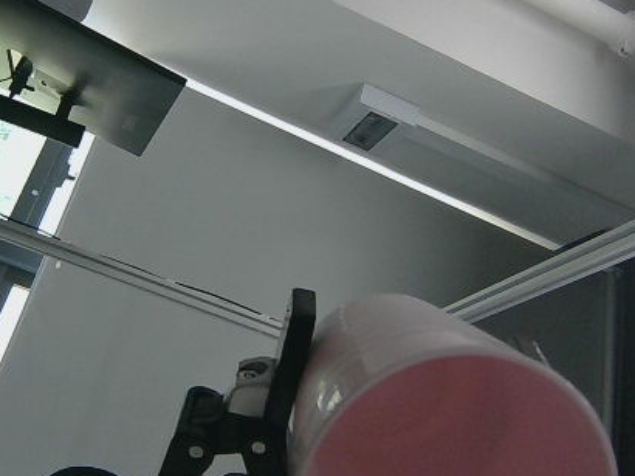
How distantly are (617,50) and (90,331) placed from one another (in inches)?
84.38

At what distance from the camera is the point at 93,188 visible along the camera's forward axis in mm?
2673

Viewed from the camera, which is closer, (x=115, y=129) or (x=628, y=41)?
(x=115, y=129)

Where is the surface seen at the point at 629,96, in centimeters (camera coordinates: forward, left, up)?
(276.2, -114.7, 52.3)

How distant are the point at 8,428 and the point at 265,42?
1587 millimetres

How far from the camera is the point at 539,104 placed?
8.538 feet

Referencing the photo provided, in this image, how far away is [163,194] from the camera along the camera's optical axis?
2770mm

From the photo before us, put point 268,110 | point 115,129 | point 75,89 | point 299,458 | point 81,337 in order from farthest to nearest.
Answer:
point 268,110 > point 81,337 > point 115,129 > point 75,89 > point 299,458

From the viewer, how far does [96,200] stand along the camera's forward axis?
2.666 meters

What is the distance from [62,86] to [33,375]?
1.507 metres

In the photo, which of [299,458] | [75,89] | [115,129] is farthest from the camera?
[115,129]

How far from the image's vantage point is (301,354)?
30.2cm

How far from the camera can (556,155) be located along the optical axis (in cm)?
283.7

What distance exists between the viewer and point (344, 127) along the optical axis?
2.852 metres

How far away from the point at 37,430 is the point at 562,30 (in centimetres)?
232.1

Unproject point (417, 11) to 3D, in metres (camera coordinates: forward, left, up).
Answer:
(2.465, -0.339, 0.771)

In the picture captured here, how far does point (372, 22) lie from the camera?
2392 mm

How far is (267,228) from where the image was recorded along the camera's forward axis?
9.542ft

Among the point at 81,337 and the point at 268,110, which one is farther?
the point at 268,110

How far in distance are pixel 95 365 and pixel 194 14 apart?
4.207 feet

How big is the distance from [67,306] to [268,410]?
2318 mm

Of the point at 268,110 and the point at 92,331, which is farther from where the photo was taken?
the point at 268,110

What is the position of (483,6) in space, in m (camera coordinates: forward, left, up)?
(2.591, -0.589, 0.820)
